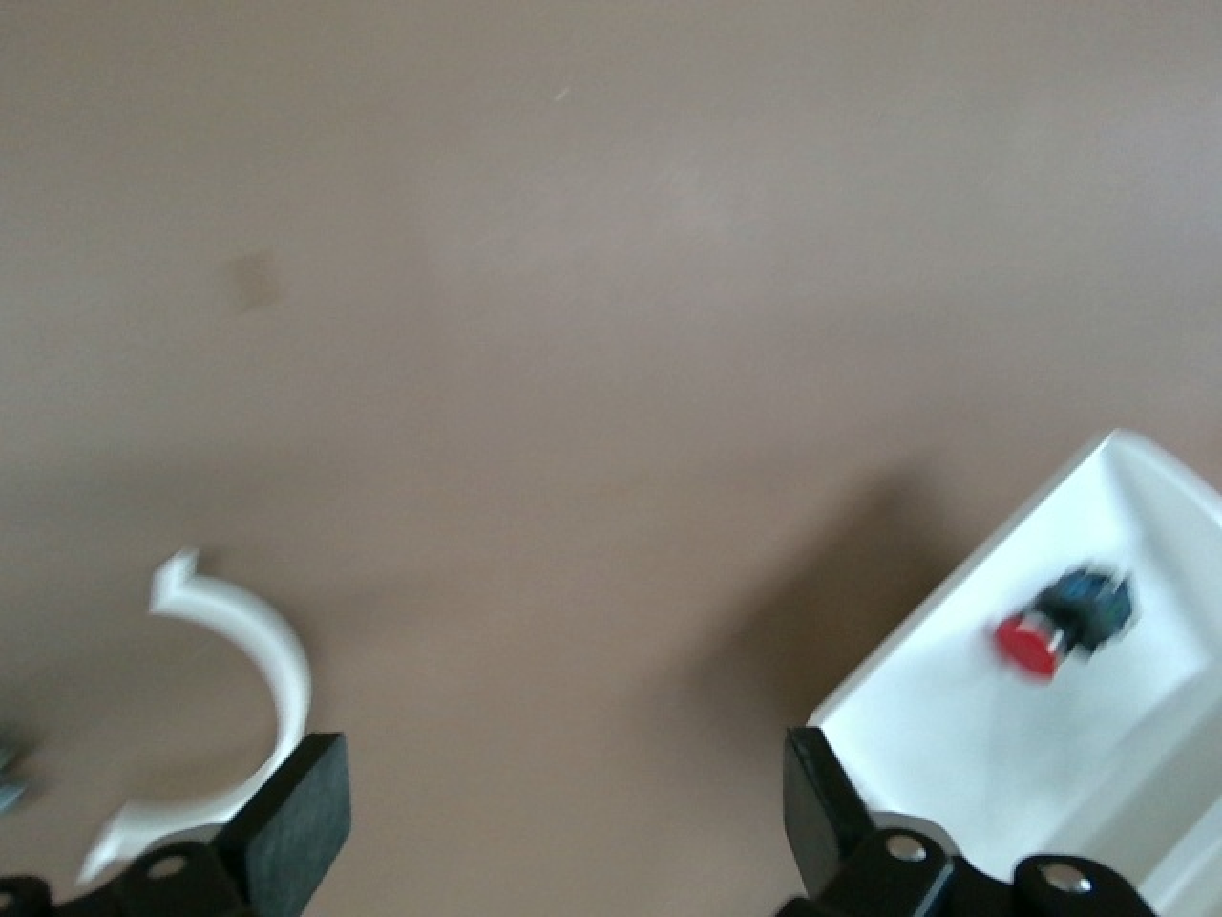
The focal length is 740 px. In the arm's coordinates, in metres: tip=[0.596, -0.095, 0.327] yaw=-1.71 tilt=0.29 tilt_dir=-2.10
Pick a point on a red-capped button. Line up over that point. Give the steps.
Red-capped button: pixel (1024, 640)
Going straight down, the gripper lands at: (465, 468)
Offset right in the image ≈ 0.303 m
Offset up in the image ≈ -0.095 m
Image right, in the arm's axes = (cos(yaw), sin(yaw)) = (cos(-1.71), sin(-1.71)) = (-0.139, -0.990)
Image up, in the arm's axes = (-sin(yaw), cos(yaw)) = (0.990, -0.139)
Move = offset right · image right + offset up · image up = 0.303 · (-0.139, -0.990) + (-0.095) · (0.990, -0.139) = (-0.136, -0.287) m
Goal = tip + move = (0.596, -0.095) + (-0.136, -0.287) = (0.460, -0.382) m
Length of the move = √((-0.136)² + (-0.287)²) = 0.318 m
Lined up before the move (within 0.02 m)? 0.318 ≥ 0.02, so no
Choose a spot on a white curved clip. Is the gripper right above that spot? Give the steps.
White curved clip: pixel (210, 602)
Going straight down, the gripper lands at: (465, 468)
Offset right in the image ≈ -0.155 m
Offset up in the image ≈ -0.067 m
Image right, in the arm's axes = (cos(yaw), sin(yaw)) = (cos(-1.71), sin(-1.71)) = (-0.139, -0.990)
Image up, in the arm's axes = (-sin(yaw), cos(yaw)) = (0.990, -0.139)
Move = offset right · image right + offset up · image up = -0.155 · (-0.139, -0.990) + (-0.067) · (0.990, -0.139) = (-0.045, 0.163) m
Goal = tip + move = (0.596, -0.095) + (-0.045, 0.163) = (0.551, 0.068) m
Length of the move = √((-0.045)² + 0.163²) = 0.169 m
Lined up (within 0.02 m)? 0.169 ≥ 0.02, so no
